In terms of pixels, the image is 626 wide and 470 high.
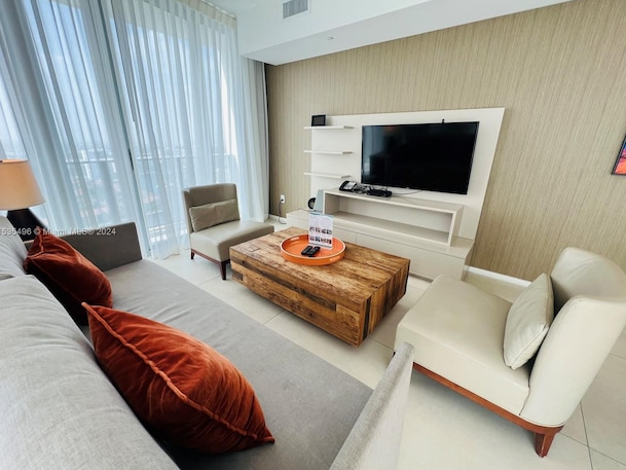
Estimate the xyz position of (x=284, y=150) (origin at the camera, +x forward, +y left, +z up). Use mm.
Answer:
(4036, 439, 1287)

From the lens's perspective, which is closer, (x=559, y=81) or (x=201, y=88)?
(x=559, y=81)

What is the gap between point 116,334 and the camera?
665 millimetres

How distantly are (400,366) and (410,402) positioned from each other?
2.76 ft

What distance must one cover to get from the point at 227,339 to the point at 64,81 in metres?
2.58

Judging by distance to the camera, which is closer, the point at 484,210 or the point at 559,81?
the point at 559,81

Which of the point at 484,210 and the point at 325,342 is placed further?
the point at 484,210

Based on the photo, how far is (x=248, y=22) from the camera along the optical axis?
3.06 metres

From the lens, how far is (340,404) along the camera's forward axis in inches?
37.0

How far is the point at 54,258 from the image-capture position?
3.85 ft

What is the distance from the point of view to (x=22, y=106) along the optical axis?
200cm

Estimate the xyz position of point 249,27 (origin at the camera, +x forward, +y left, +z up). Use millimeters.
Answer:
(3064, 742, 2417)

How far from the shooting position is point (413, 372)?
1.61 meters

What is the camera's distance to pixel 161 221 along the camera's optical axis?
2957mm

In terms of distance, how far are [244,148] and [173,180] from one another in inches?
43.0

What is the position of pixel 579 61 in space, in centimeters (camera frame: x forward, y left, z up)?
(199, -202, 132)

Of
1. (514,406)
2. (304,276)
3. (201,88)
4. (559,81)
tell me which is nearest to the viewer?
(514,406)

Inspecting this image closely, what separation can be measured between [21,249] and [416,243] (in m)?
2.82

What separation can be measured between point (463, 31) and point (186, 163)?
307 centimetres

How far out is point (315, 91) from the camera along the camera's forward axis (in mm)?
3429

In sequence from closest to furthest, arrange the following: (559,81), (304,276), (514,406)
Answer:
1. (514,406)
2. (304,276)
3. (559,81)

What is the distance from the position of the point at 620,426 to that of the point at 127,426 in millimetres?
2111

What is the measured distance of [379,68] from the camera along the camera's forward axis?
112 inches
